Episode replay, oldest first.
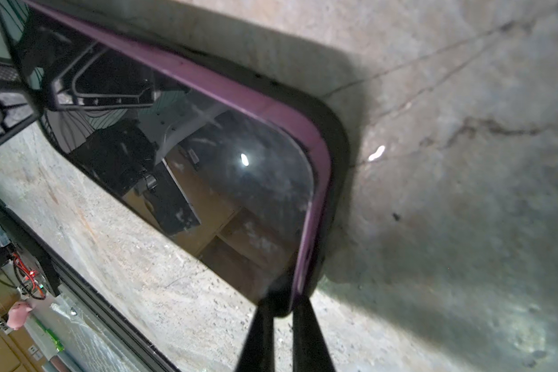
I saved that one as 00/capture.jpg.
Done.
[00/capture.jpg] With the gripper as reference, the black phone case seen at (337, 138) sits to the right.
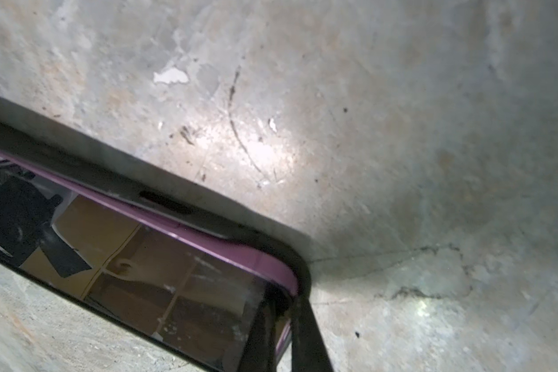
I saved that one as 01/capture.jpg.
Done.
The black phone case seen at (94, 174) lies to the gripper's left.
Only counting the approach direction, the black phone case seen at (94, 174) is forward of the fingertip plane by 3 cm.
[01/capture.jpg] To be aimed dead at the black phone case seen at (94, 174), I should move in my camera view up.
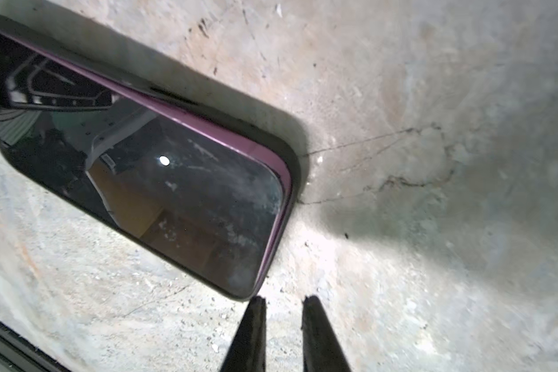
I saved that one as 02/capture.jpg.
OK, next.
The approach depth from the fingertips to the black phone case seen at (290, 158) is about 3 cm.
